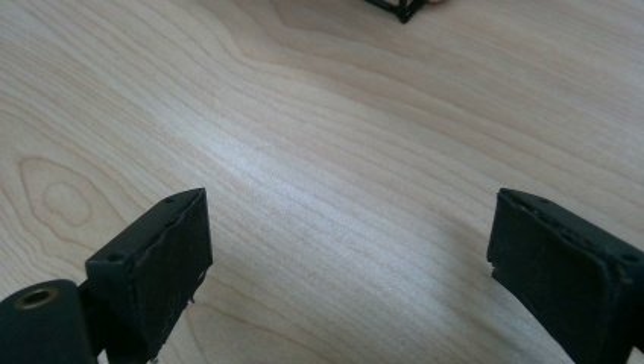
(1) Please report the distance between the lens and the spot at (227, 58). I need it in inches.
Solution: 5.9 in.
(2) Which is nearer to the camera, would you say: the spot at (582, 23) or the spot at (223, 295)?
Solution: The spot at (223, 295).
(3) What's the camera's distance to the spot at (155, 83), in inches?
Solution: 5.8 in.
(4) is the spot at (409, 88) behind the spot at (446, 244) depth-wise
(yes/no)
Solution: Yes.
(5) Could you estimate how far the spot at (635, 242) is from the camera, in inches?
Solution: 4.2 in.
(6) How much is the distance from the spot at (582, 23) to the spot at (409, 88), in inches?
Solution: 3.3 in.
